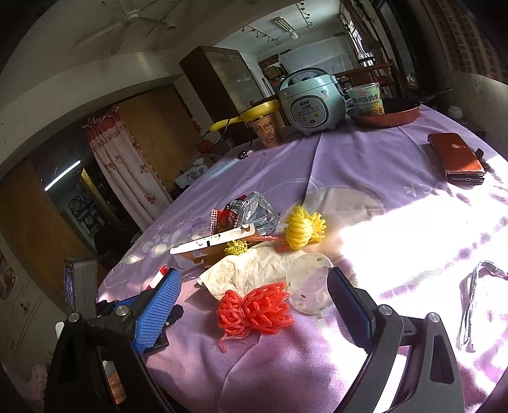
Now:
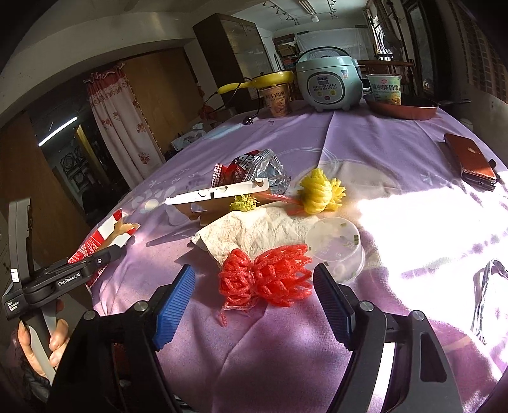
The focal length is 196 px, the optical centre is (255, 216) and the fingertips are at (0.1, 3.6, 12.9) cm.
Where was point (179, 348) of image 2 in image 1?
[191, 373]
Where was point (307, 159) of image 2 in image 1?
[295, 192]
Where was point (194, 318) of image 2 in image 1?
[202, 348]
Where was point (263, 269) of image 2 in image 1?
[250, 305]
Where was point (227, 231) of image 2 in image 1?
[223, 274]
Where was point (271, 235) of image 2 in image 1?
[261, 273]
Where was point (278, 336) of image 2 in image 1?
[268, 358]
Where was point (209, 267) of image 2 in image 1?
[212, 304]
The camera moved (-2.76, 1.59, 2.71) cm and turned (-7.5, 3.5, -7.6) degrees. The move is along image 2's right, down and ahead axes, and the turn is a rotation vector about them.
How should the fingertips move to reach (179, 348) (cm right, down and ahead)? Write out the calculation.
Same point in image 1: (191, 373)
Lens distortion: too large to triangulate
Depth ≈ 11.8 cm
Right of the camera ≈ -5.9 cm
Down from the camera ≈ 10.3 cm
From the fingertips = (right, down, depth) - fingertips = (-5.9, 10.3, 11.8) - (0.1, 3.6, 12.9) = (-6.0, 6.7, -1.1) cm
Would the fingertips close on that exact spot? no
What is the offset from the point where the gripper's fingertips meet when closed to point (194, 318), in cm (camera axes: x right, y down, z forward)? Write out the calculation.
Same point in image 1: (202, 348)
Lens distortion: too large to triangulate
Depth ≈ 14.0 cm
Right of the camera ≈ -5.0 cm
Down from the camera ≈ 8.4 cm
From the fingertips = (right, down, depth) - fingertips = (-5.0, 8.4, 14.0) - (0.1, 3.6, 12.9) = (-5.1, 4.8, 1.1) cm
Would the fingertips close on that exact spot? no
